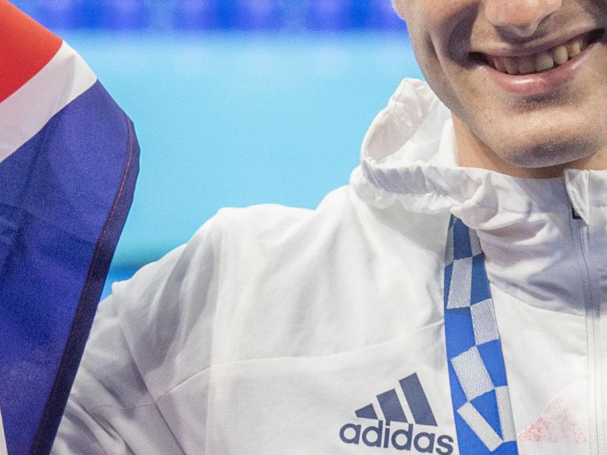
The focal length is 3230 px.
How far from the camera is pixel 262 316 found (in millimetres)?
3435

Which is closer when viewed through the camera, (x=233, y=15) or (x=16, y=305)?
(x=16, y=305)

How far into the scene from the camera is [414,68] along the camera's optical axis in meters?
7.46

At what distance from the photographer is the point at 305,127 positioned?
7522 millimetres

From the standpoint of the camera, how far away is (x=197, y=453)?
339 centimetres

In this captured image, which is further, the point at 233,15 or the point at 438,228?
the point at 233,15

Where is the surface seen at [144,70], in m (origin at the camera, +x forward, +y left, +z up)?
(7.71, 0.38, 0.37)

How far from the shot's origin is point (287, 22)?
7942 millimetres

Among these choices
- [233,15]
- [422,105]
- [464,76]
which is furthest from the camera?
[233,15]

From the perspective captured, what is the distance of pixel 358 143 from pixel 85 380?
160 inches

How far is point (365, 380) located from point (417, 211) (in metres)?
0.22

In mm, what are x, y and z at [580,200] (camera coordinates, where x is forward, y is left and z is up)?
(3235, -278, 27)

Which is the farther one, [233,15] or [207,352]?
[233,15]

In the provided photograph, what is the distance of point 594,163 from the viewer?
133 inches

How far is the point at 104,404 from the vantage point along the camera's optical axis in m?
3.47

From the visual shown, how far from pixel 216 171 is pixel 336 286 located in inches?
164

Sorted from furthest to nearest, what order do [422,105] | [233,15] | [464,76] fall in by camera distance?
[233,15] → [422,105] → [464,76]

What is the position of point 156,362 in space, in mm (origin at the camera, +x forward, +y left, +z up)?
(3468, 156, -144)

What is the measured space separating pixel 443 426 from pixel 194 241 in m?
0.39

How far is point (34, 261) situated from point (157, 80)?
171 inches

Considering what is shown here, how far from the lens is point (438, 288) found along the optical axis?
3.43m

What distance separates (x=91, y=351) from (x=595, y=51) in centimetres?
70

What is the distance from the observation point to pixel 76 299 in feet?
11.0
